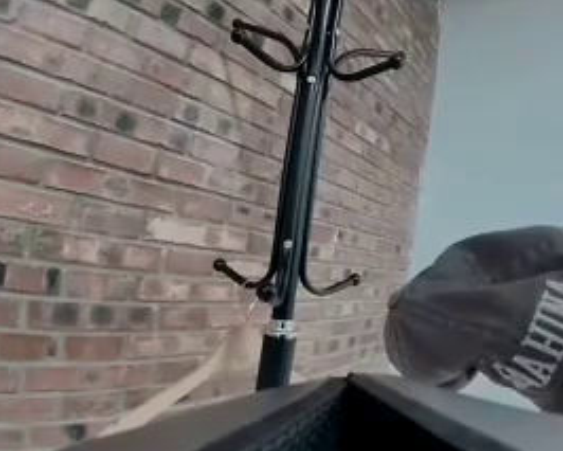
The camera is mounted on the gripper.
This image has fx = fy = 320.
| real distance the spot at (549, 41) to the spot at (159, 217) | 1700 mm. |
| the spot at (183, 121) camera range | 648 mm. |
| depth reading for the spot at (547, 153) | 1011 mm. |
| the spot at (392, 272) depth | 1247 mm. |
| greater camera distance (the spot at (354, 30), the spot at (159, 217)) | The spot at (354, 30). |
| the spot at (225, 195) distance to camera | 732 mm. |
